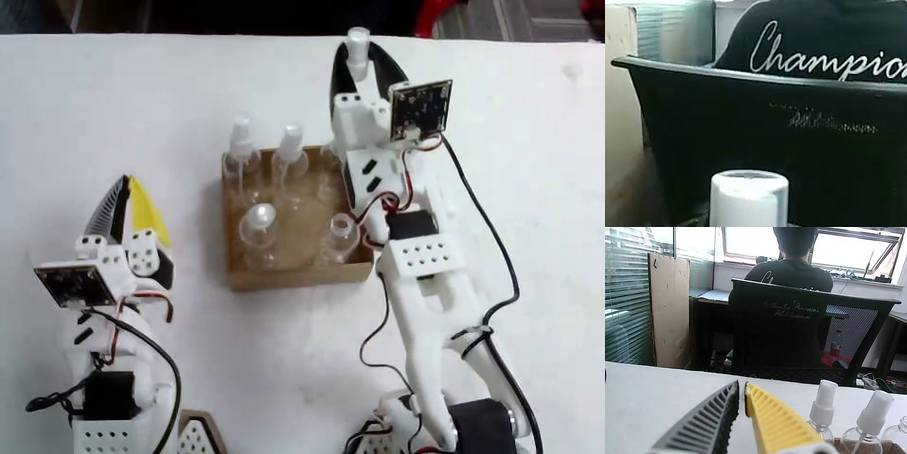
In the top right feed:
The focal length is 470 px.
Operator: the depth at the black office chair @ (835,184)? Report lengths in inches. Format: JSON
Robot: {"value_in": 22.9}
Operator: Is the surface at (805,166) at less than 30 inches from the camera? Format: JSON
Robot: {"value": true}
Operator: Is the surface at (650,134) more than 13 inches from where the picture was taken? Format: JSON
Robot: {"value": true}
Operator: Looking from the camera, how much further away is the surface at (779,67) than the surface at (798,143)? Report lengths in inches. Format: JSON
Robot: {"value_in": 11.3}
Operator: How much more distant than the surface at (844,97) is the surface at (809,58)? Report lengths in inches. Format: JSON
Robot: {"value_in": 12.7}
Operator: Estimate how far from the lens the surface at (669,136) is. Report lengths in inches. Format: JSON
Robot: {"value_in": 24.0}
